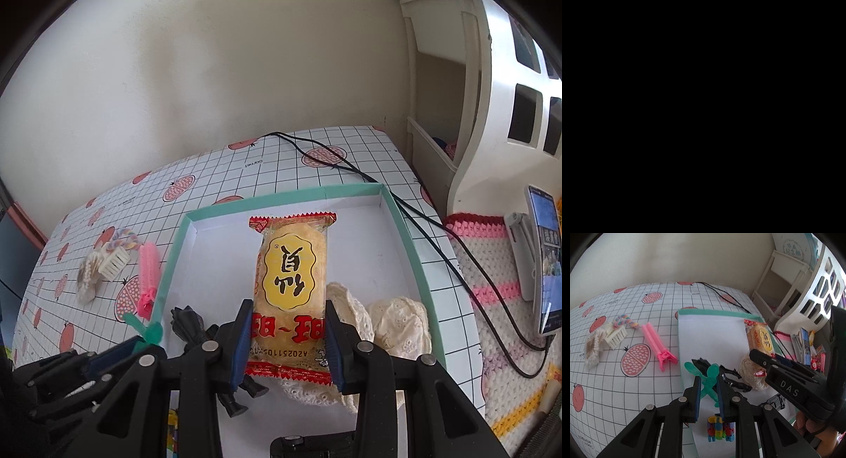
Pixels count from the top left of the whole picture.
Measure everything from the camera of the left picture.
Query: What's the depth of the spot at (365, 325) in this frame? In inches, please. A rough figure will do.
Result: about 5 in
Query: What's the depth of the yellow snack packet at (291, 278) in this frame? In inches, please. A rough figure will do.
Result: about 4 in
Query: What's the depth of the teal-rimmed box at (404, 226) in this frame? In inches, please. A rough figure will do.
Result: about 7 in
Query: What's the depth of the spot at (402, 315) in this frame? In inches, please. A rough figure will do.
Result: about 5 in
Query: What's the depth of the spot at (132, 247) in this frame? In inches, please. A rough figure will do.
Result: about 10 in
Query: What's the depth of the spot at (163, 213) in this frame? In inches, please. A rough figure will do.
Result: about 12 in
